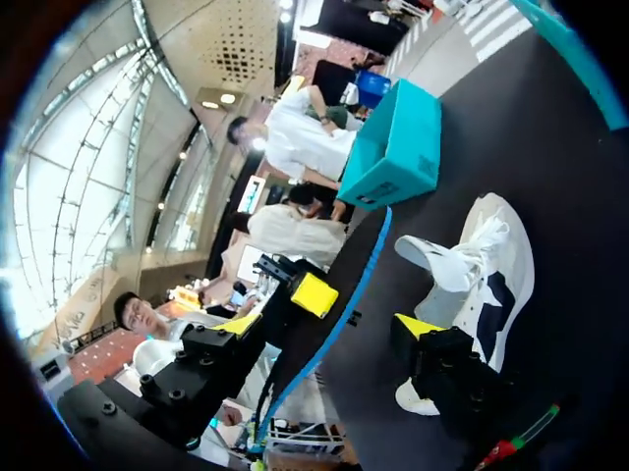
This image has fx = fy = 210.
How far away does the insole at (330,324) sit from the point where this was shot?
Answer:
11.5 centimetres.
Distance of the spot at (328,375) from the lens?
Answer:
61.2 centimetres.
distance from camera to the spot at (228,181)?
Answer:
628.1 centimetres.
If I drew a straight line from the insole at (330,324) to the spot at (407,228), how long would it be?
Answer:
42.9 centimetres.
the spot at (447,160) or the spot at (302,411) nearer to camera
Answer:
The spot at (447,160).
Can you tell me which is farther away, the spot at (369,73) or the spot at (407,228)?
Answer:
The spot at (369,73).
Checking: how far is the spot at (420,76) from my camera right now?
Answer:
225.1 centimetres.
